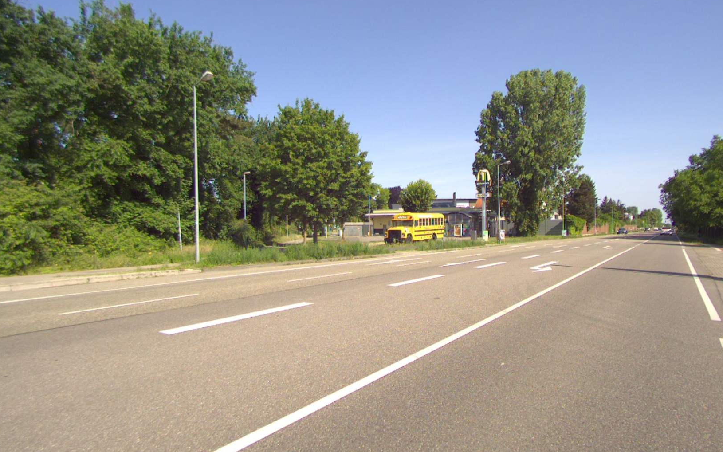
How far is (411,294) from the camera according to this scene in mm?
8902

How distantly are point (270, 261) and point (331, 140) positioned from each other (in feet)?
37.5

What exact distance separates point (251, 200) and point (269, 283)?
32.3 meters

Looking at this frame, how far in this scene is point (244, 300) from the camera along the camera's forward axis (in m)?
8.34

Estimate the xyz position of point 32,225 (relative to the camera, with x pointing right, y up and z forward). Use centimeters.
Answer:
(-1202, 1, 1570)

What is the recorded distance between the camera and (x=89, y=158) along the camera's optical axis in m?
22.2

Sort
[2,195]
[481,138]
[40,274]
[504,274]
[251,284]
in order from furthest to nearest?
[481,138], [2,195], [40,274], [504,274], [251,284]

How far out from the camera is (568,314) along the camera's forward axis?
7.34 m

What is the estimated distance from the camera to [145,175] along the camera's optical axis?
29.1 m

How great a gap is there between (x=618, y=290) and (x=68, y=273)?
15.6 m

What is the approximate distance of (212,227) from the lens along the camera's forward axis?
3650cm

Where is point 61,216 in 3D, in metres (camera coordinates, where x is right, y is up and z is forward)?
(-11.96, 0.36, 17.17)

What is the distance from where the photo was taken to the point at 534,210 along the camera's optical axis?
7210cm

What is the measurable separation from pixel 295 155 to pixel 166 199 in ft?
28.2

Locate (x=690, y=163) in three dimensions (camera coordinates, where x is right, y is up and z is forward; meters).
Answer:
(41.04, 7.42, 55.44)

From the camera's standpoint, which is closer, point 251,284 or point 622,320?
point 622,320

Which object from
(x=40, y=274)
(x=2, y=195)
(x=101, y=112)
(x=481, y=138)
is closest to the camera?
(x=40, y=274)

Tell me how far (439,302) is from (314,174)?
1955 centimetres

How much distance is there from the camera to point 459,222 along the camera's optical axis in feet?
242

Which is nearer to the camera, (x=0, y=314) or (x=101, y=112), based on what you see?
(x=0, y=314)

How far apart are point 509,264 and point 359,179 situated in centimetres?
1430

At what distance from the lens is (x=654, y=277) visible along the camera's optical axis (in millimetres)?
12482

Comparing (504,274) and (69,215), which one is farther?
(69,215)
